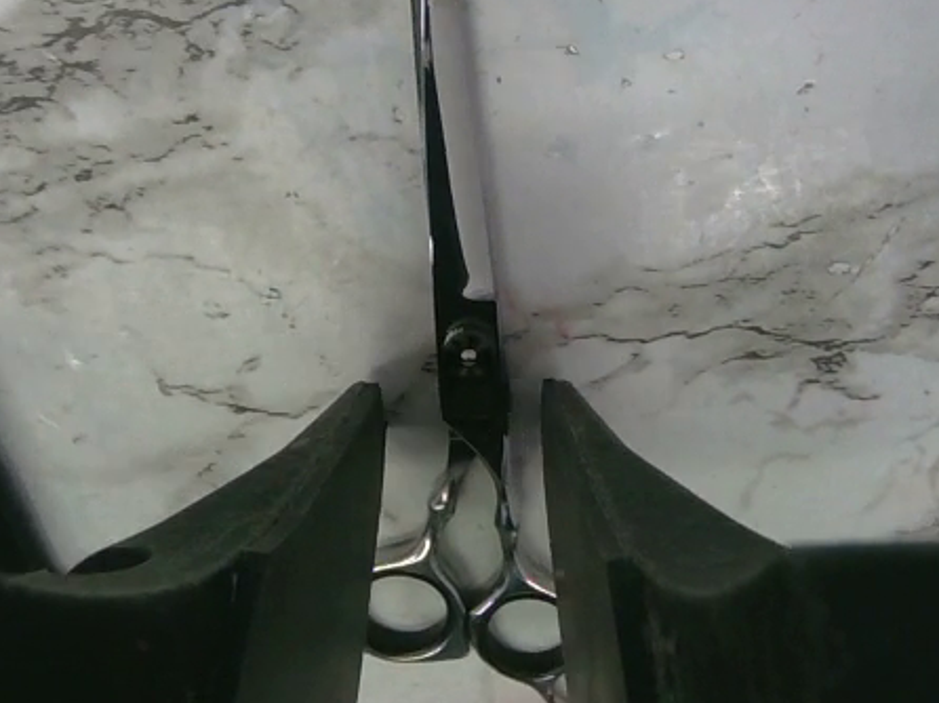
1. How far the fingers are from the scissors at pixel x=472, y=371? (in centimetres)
0.6cm from the fingertips.
